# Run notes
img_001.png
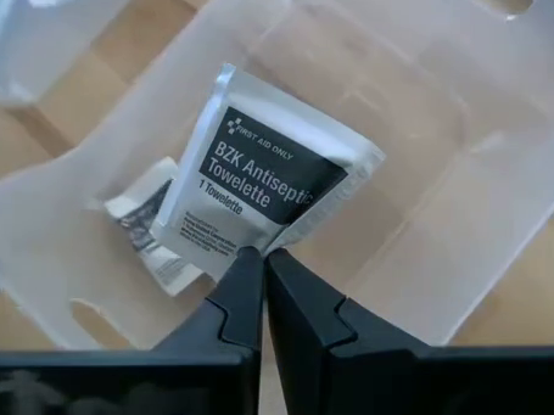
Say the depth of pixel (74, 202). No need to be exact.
about 20 cm

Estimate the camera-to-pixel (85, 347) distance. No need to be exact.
about 19 cm

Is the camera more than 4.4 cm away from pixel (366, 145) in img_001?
yes

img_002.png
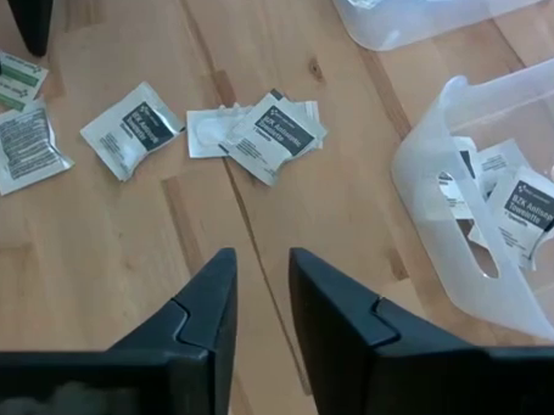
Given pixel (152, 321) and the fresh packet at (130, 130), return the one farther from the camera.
the fresh packet at (130, 130)

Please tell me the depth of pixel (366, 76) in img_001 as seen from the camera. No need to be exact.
about 21 cm

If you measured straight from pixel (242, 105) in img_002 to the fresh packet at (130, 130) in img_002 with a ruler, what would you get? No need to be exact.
about 8 cm

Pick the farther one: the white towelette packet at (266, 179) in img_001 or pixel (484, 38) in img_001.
pixel (484, 38) in img_001

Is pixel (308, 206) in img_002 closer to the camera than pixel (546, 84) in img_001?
no

